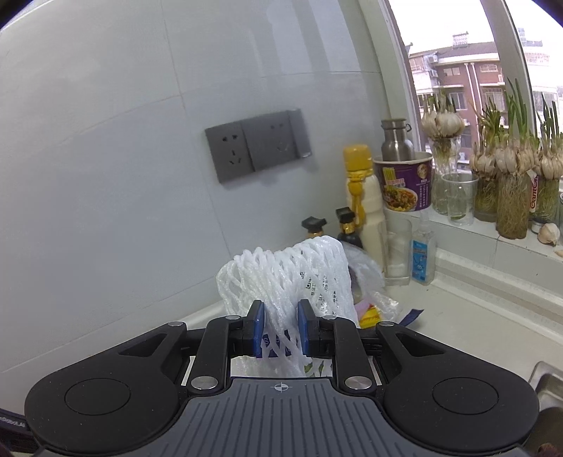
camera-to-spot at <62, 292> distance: 12 in
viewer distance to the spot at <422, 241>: 16 in
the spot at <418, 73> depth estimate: 16 in
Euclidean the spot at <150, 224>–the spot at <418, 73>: 23 in
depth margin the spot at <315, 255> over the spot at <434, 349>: 3 in
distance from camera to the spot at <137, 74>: 11 in
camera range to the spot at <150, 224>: 14 in
